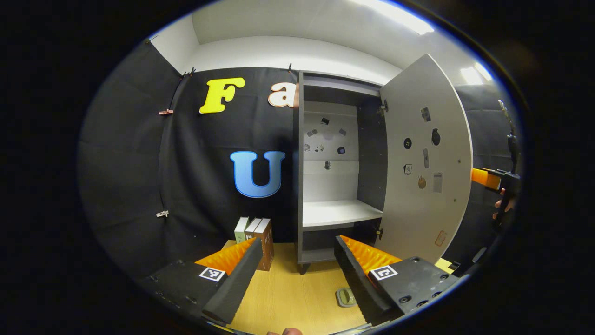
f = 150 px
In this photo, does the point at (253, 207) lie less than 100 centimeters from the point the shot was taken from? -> Yes
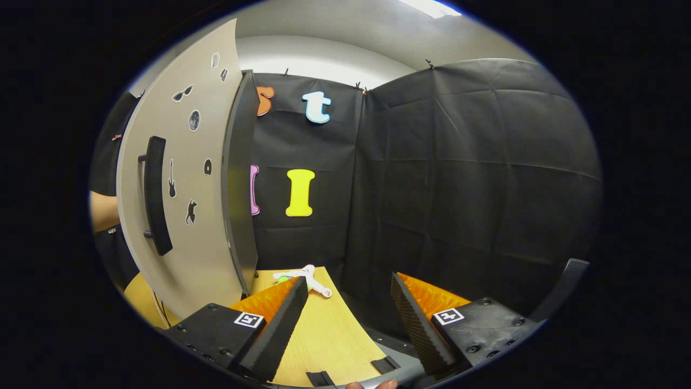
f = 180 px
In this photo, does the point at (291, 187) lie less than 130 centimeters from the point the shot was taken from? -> Yes
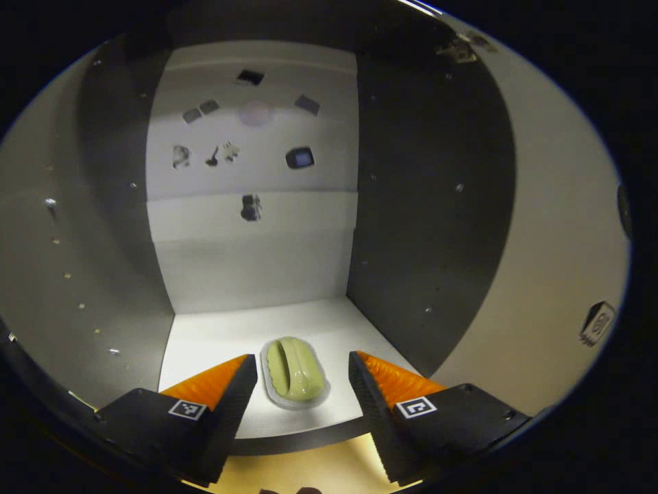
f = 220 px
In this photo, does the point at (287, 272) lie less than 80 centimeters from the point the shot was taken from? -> Yes
